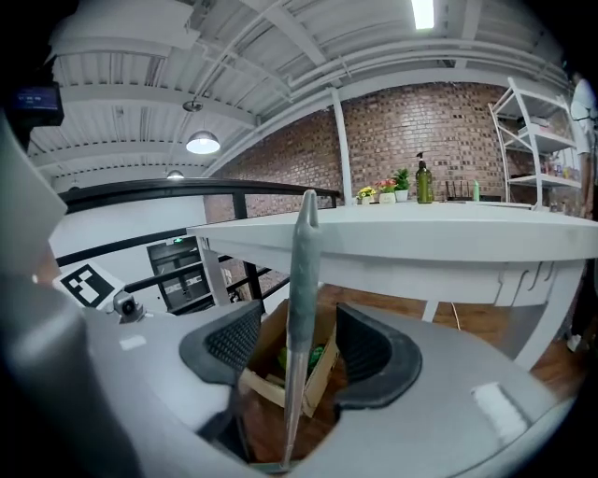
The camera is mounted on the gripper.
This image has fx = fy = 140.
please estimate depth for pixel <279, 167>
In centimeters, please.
249.1 centimeters, roughly.
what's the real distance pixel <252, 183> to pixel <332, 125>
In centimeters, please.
It's about 179.7 centimeters.
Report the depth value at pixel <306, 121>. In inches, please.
Somewhere near 77.3 inches.
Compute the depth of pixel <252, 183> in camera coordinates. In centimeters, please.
About 78.9 centimeters.
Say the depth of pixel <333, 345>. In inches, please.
18.1 inches from the camera.
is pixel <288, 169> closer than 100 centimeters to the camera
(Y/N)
N.
